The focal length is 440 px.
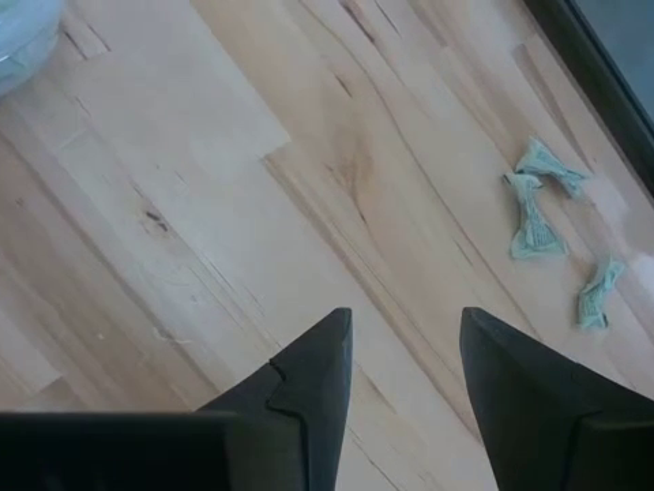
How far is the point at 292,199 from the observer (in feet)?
0.683

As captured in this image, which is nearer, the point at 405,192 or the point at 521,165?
the point at 405,192

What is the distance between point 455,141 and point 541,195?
7.0cm

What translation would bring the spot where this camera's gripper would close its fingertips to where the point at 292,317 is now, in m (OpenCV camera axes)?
(-0.035, 0.012, 0.088)

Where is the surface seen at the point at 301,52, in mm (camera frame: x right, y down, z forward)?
(-13, -99, 229)

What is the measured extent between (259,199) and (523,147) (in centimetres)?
17.9

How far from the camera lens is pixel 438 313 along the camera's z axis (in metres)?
0.223

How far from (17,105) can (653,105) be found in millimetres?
2466

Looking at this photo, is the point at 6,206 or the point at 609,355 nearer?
the point at 6,206

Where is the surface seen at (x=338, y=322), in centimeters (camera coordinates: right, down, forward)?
(0.3, 1.6, 9.4)

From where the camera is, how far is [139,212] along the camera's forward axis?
0.601ft

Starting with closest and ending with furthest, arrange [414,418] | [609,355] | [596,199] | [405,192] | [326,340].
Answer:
[326,340] < [414,418] < [405,192] < [609,355] < [596,199]

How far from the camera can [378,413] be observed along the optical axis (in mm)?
199

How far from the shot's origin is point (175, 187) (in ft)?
0.623

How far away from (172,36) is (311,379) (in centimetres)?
19.1

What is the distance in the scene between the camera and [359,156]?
227 mm

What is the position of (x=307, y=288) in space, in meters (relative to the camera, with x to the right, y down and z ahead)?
(-0.009, 0.019, 0.201)

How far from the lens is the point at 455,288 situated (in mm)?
231

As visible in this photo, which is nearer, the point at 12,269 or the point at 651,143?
the point at 12,269

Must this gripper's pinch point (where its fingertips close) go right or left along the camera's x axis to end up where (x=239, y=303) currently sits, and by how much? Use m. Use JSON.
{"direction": "left", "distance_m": 0.057}

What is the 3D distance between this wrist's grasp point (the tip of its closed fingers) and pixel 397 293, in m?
0.110

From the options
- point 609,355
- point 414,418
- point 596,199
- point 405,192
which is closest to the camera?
point 414,418

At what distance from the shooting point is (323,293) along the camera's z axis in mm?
203

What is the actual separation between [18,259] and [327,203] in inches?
4.83

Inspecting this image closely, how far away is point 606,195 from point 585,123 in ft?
0.182

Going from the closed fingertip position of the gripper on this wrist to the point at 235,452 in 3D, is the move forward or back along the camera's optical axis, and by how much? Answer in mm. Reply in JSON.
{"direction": "back", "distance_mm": 71}

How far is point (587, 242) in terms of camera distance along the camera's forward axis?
0.914ft
